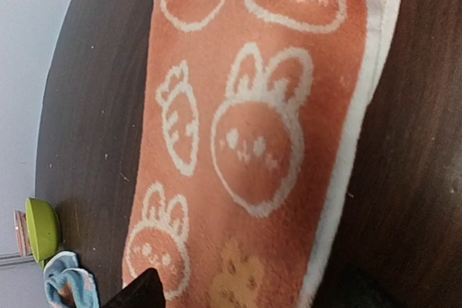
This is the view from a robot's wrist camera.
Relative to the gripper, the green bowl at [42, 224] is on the left.
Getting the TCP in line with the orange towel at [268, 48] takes 0.6 cm right and 8.3 cm up.
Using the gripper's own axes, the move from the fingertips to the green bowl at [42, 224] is 33.1 cm left, 14.5 cm down and 16.6 cm forward.
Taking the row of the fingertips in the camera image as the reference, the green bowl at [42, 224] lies above it.
